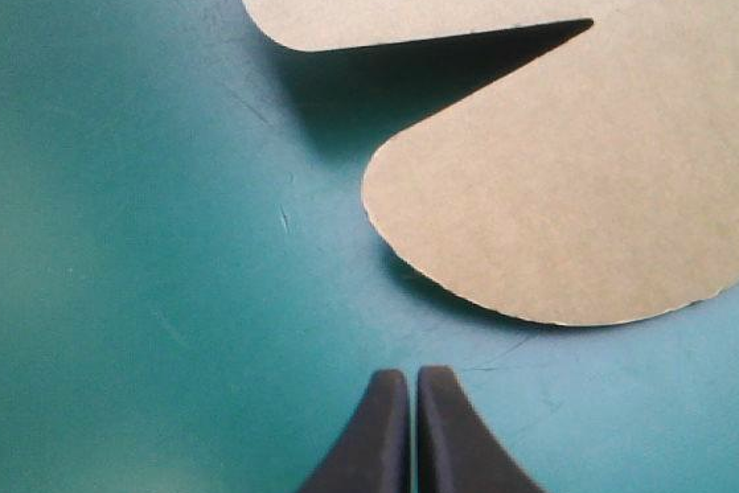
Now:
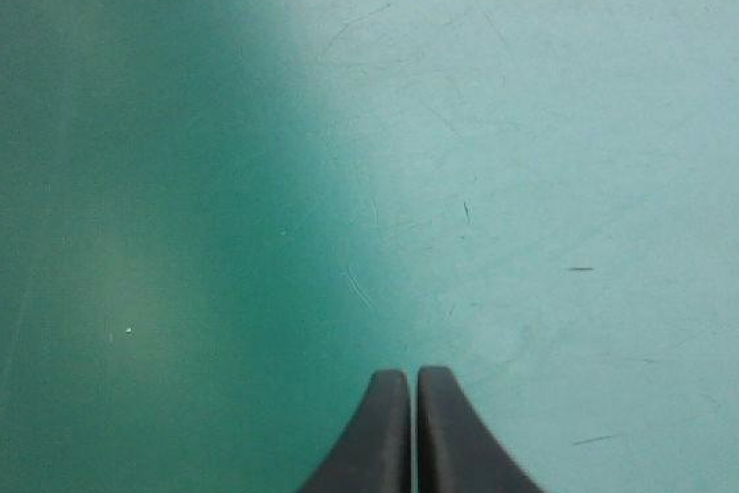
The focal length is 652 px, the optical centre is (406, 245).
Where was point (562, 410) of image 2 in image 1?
hidden
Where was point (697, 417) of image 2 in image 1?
[532, 406]
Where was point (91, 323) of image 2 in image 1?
out of view
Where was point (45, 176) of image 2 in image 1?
out of view
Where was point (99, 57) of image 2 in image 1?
out of view
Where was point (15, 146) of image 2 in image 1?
out of view
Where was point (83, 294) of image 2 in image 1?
out of view
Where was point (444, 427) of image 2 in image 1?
on the gripper
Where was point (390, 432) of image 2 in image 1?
on the gripper
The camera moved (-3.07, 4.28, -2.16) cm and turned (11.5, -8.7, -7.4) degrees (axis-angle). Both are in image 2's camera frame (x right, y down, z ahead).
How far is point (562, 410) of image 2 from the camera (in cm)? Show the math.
In image 1: hidden, so can't triangulate
Depth by eye: about 21.0 cm
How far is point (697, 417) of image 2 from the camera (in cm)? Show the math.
In image 1: (532, 406)
Lens distortion: small
Corrected for the turn = (532, 406) rotated by (-11.5, 8.7, 7.4) degrees = (619, 589)
Parallax in y = 589 - 417 = 172 px
Pixels from centre = 589 - 245 = 344 px
Depth = (focal length * move down - pixels from centre * move ahead) / parallax = (652 * 4.28 - 344 * (-2.16)) / 172 = (2790.56 - (-743.04)) / 172 = 3533.6 / 172 = 20.5 cm
